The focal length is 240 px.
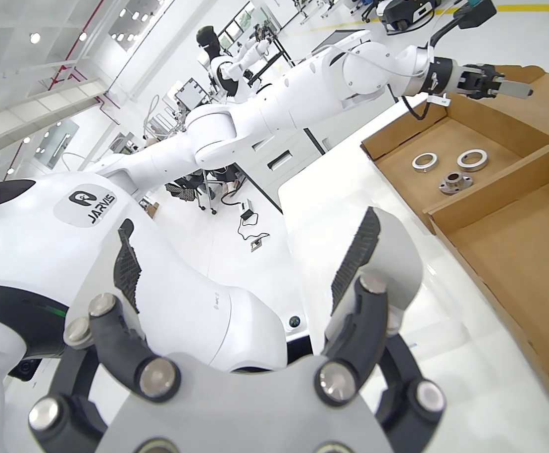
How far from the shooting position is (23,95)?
3.797 meters

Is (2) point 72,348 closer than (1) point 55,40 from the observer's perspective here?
Yes

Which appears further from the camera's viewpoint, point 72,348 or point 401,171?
point 401,171

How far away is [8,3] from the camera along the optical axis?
7.841 ft

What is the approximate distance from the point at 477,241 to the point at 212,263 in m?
2.471

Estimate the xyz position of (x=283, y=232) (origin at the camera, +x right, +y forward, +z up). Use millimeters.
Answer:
(48, 2055, -62)

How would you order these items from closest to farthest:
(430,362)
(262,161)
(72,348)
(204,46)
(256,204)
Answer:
(72,348), (430,362), (262,161), (204,46), (256,204)

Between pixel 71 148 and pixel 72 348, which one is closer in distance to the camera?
pixel 72 348

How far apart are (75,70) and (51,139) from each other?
172.1cm

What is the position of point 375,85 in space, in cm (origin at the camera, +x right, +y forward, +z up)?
(16.4, 38.6, 22.9)

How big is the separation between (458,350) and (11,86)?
21.023 ft

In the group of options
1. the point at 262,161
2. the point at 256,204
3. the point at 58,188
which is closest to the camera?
the point at 58,188

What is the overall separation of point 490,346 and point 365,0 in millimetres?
5096

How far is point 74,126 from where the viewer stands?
4754 millimetres

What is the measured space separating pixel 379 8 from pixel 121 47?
502.3 cm

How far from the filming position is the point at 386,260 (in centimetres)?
8.3

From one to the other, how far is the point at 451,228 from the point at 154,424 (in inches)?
19.86

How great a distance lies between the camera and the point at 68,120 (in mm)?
4670

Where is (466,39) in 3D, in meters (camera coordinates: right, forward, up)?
(1.690, 1.995, 1.630)

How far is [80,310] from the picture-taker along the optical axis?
74 mm

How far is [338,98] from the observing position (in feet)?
1.340

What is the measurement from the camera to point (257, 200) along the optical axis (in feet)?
8.883

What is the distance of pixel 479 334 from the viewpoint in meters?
0.332
